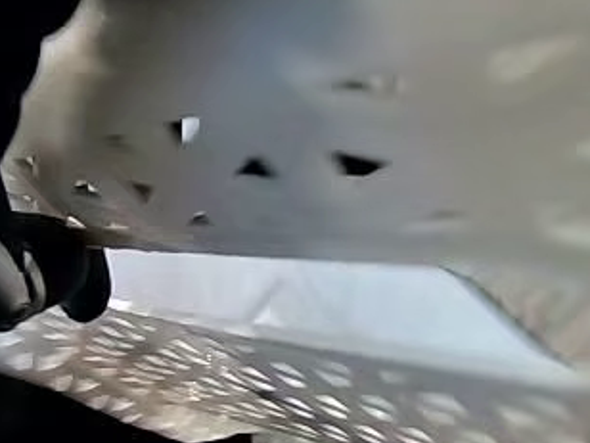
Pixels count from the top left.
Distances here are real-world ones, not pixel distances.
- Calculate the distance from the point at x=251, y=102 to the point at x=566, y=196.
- 3.3 centimetres
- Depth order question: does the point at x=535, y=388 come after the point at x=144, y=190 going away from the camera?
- yes
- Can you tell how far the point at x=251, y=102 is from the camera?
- 6.9 centimetres
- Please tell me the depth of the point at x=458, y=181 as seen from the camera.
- 6.9 centimetres
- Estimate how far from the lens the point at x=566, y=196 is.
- 6.8 centimetres
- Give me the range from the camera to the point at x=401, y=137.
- 6.6 centimetres
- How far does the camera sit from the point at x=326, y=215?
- 8.2 centimetres
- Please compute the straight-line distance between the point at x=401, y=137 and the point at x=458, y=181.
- 0.8 centimetres
